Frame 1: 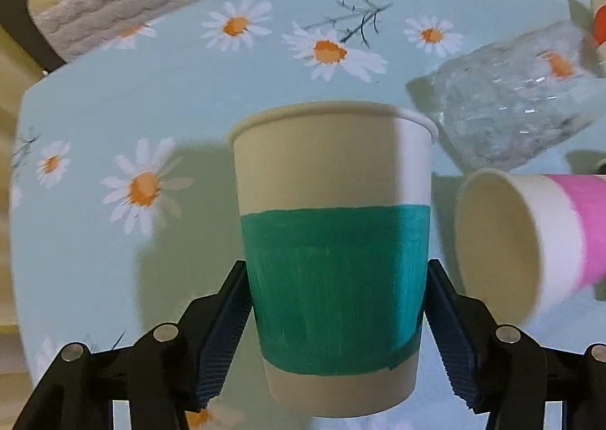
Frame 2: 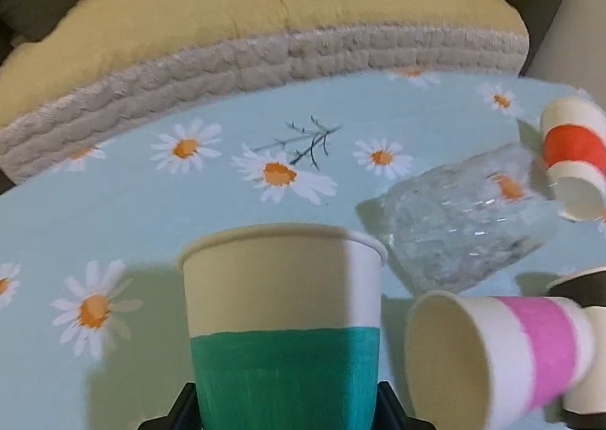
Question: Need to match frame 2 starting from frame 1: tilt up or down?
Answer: up

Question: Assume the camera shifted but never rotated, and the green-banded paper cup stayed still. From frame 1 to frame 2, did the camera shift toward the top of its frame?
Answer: yes

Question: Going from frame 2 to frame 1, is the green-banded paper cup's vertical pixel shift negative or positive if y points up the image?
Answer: positive

